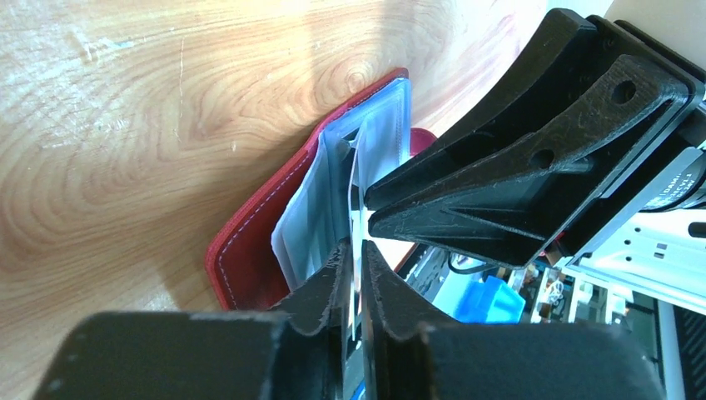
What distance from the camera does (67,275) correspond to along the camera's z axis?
0.283ft

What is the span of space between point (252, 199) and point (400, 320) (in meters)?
0.07

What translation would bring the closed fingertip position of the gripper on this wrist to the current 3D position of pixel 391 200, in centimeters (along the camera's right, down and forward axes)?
(1.8, -1.9, 3.5)

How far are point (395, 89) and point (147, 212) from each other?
13.4 cm

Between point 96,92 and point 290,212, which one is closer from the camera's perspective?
point 96,92

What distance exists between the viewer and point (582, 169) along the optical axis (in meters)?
0.14

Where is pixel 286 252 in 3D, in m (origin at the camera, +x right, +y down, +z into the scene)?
(-0.026, 0.018, 0.131)

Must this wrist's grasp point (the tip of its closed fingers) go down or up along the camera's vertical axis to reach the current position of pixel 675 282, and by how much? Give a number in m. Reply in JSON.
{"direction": "down", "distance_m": 0.067}

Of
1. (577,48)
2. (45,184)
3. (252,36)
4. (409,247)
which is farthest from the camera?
(409,247)

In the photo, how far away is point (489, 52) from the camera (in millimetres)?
353

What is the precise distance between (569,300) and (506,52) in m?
5.49

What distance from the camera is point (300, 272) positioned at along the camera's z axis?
143mm

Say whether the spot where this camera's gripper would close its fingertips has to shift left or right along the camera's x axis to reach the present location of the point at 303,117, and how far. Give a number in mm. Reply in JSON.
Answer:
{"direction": "left", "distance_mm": 21}

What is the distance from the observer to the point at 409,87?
0.657ft

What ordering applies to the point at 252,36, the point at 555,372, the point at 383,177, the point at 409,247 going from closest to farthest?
the point at 555,372
the point at 252,36
the point at 383,177
the point at 409,247

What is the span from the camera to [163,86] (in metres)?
0.09

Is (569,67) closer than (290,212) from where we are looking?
No

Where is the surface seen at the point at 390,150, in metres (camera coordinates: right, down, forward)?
(0.017, -0.030, 0.202)

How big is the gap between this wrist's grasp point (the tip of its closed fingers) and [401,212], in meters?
0.03

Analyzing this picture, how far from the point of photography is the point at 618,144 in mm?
127

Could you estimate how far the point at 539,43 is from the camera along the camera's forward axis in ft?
0.50

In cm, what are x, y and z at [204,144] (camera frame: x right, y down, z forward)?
(-4.7, -1.8, 10.9)

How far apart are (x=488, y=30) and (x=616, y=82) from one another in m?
0.24

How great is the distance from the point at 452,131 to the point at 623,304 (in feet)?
19.72

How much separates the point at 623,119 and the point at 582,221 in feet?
0.20

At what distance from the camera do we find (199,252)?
4.70 inches
